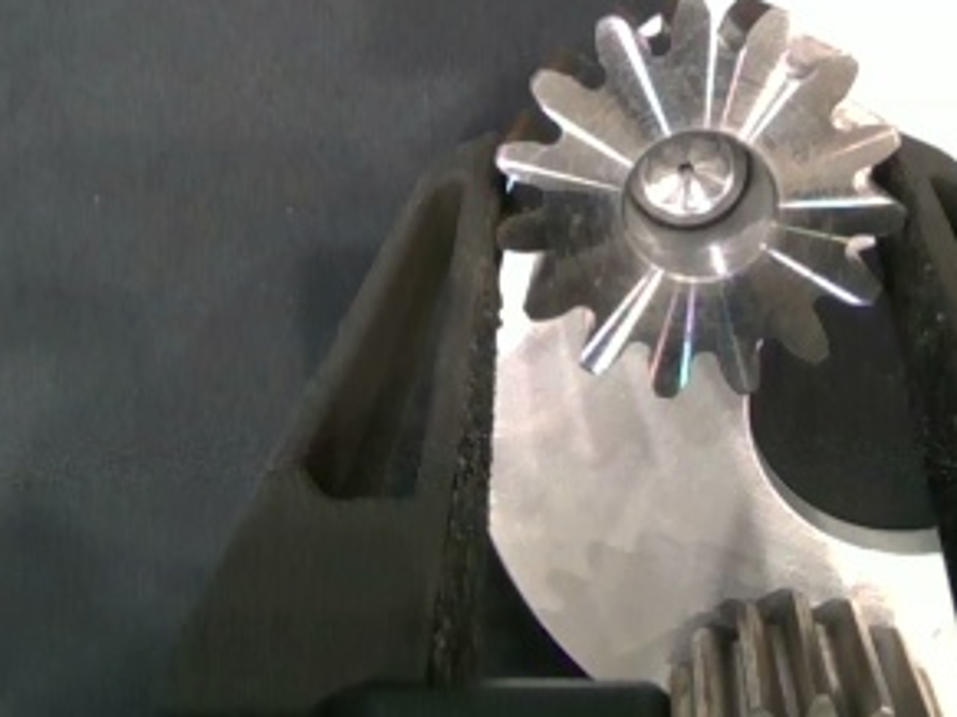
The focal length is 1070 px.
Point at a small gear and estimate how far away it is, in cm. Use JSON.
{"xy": [708, 218], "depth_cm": 10.9}
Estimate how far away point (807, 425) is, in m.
0.163
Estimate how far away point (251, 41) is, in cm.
16.0
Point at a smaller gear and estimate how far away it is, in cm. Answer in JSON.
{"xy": [804, 695], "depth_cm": 14.4}
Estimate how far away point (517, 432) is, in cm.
15.6
